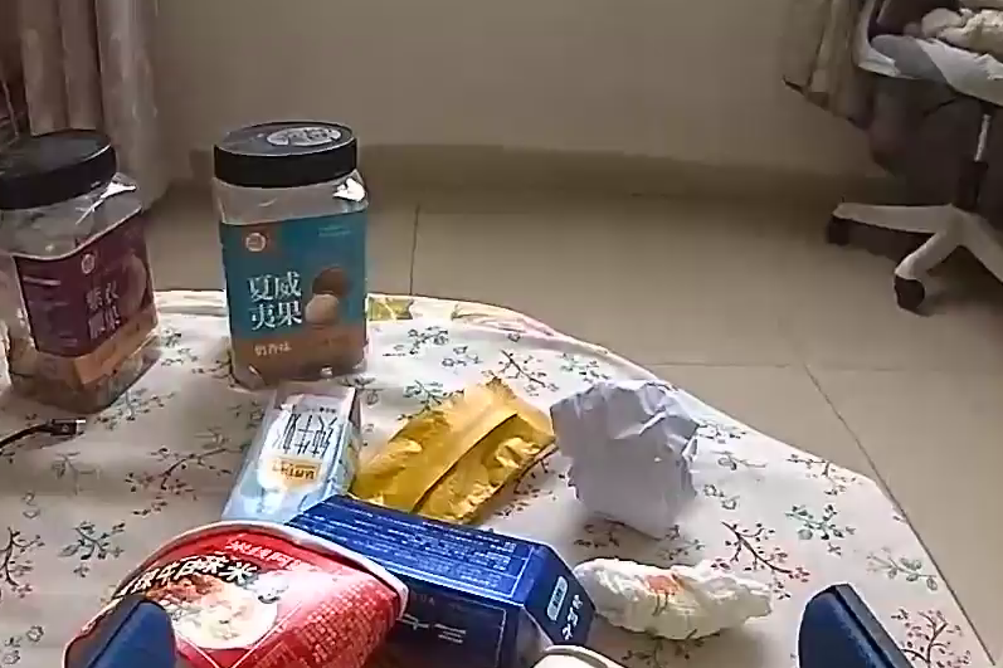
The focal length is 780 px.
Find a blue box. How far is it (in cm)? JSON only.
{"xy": [467, 574], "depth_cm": 30.4}
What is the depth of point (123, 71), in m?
1.24
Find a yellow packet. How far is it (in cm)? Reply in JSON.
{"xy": [467, 448], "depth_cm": 42.0}
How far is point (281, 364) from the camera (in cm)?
49.3
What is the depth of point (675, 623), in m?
0.33
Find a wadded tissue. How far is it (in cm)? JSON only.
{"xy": [675, 599], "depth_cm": 32.9}
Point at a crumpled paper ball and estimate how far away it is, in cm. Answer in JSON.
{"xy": [631, 454], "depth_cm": 38.0}
